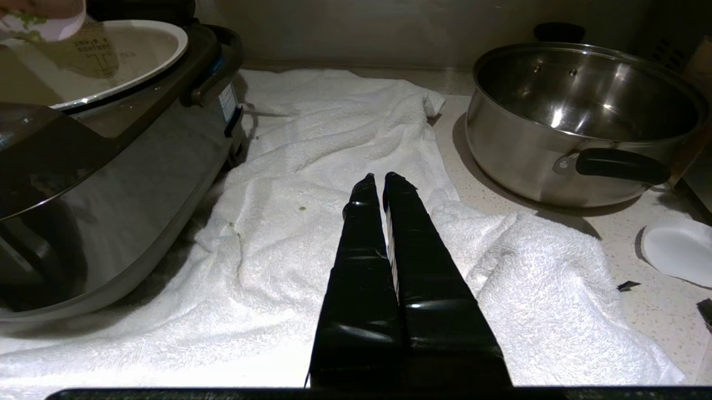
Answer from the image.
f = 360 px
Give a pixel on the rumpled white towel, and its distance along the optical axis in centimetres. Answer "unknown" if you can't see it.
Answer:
column 312, row 167, 44.1 centimetres
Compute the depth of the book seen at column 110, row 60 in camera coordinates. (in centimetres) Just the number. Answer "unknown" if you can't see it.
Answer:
unknown
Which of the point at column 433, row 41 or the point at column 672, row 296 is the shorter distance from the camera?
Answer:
point at column 672, row 296
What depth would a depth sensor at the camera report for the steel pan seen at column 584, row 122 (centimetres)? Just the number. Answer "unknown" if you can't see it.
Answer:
47.7
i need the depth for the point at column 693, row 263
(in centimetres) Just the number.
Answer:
35.8
